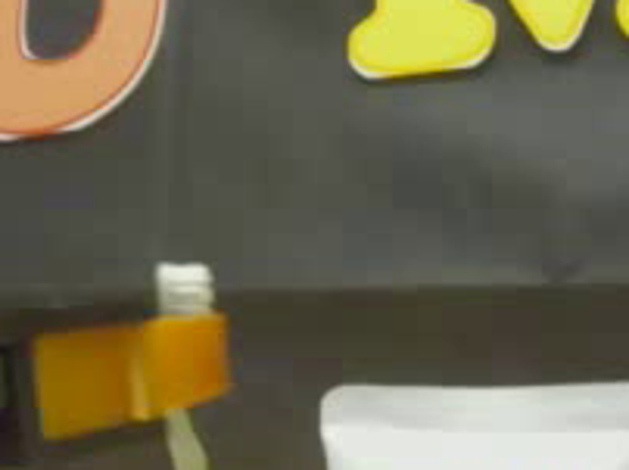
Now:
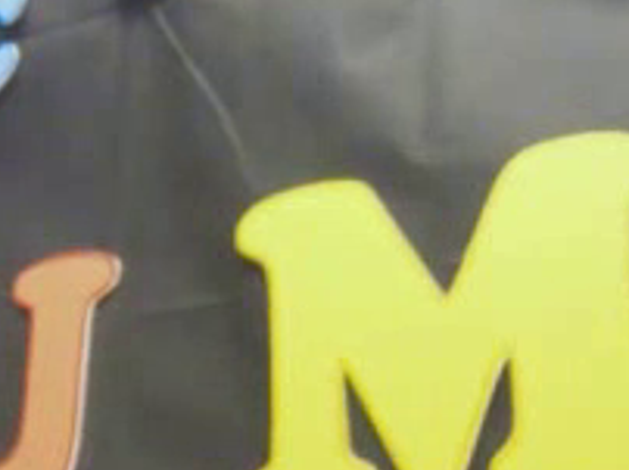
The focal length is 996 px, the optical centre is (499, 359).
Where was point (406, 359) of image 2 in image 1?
out of view
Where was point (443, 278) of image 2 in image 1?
out of view
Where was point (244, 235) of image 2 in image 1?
out of view
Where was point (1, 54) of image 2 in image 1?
out of view
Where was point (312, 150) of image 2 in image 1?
out of view
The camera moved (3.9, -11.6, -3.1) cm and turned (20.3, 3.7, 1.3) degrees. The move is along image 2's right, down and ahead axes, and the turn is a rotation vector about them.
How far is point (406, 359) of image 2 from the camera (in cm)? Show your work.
Match in image 1: out of view, so can't triangulate
Depth ≈ 76.3 cm
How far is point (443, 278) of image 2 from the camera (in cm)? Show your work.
Match in image 1: out of view, so can't triangulate
Depth ≈ 77.6 cm
